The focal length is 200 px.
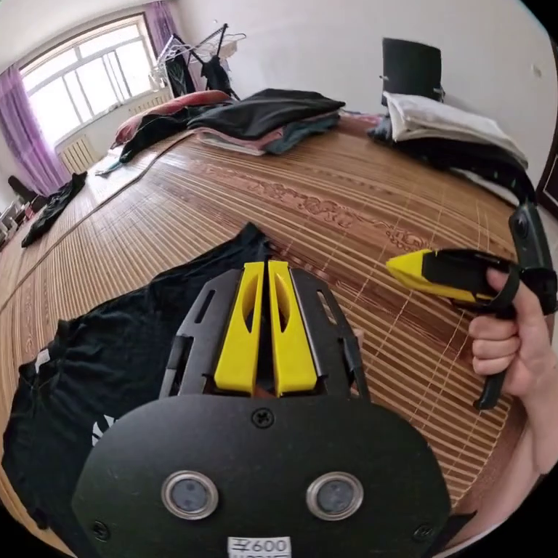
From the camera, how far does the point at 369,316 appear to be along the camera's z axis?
0.286 metres

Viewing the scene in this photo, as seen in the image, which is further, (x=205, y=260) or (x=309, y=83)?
(x=309, y=83)

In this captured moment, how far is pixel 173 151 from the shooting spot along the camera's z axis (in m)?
0.653

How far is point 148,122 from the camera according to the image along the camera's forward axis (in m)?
0.789

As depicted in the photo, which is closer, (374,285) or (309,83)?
(374,285)

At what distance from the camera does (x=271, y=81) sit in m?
2.163

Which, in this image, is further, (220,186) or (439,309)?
(220,186)

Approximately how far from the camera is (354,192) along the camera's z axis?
38.4 cm

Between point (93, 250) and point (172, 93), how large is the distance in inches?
129.14

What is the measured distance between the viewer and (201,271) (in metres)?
0.371

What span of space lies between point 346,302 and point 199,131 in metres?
0.747

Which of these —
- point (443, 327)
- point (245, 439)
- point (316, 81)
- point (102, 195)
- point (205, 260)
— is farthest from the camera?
point (316, 81)

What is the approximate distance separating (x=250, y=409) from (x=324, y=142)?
72.3cm

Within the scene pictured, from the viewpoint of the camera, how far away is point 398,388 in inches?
8.90

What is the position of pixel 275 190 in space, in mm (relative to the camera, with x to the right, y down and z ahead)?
(-7, -193, 425)

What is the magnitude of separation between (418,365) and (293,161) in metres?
0.524

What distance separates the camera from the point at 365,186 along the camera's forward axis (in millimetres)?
391

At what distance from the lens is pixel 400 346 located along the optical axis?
0.253 meters

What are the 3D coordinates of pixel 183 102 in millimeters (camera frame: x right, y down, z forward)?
(-627, -1183, 960)

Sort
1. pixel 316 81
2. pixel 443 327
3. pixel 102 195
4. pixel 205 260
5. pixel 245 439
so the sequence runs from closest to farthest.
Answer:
pixel 245 439 < pixel 443 327 < pixel 205 260 < pixel 102 195 < pixel 316 81

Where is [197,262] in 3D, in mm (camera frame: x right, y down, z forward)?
(-161, -31, 384)

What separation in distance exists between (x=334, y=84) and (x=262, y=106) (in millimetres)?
2433

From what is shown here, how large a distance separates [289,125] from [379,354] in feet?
2.050
